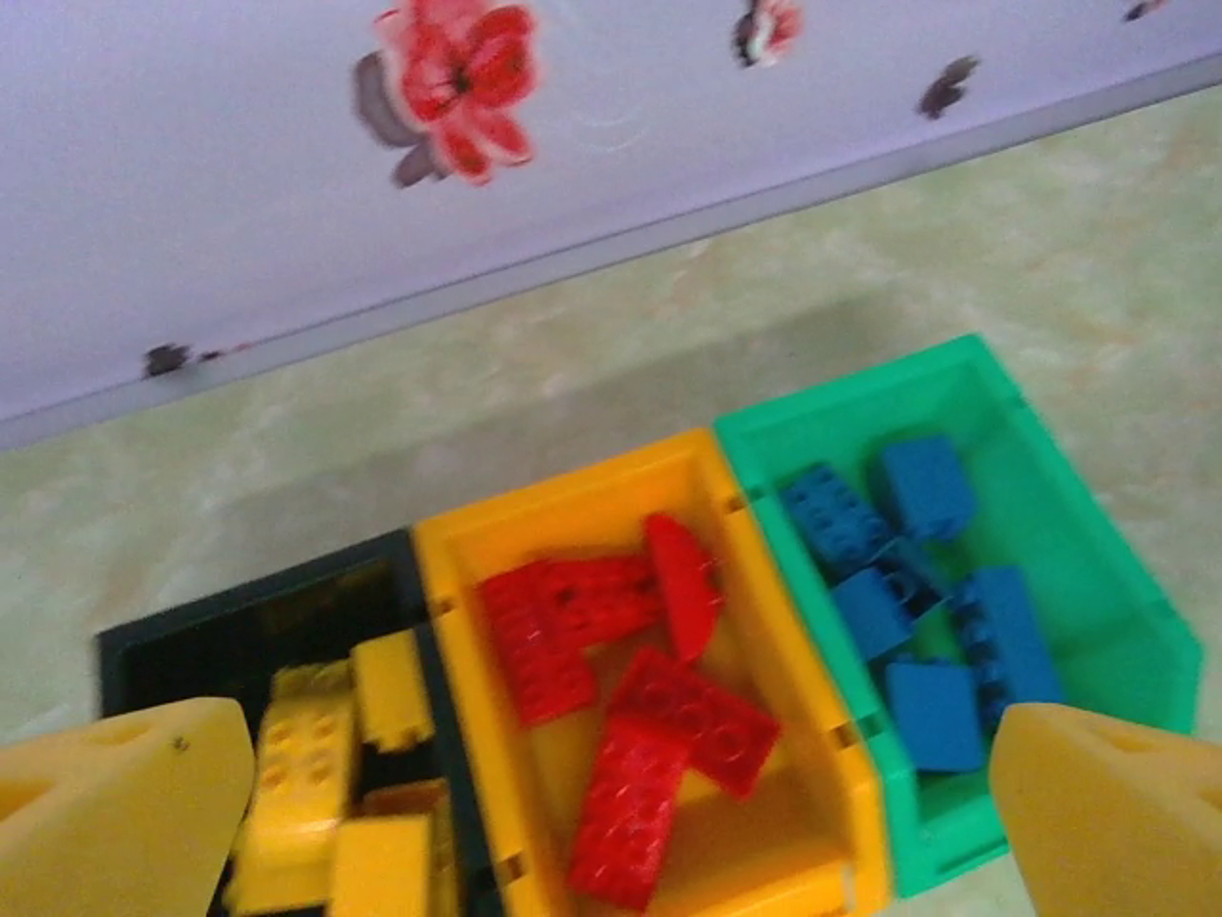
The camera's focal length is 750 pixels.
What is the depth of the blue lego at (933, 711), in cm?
27.0
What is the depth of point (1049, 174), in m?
0.44
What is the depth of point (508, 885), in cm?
23.0
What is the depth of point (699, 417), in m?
0.39
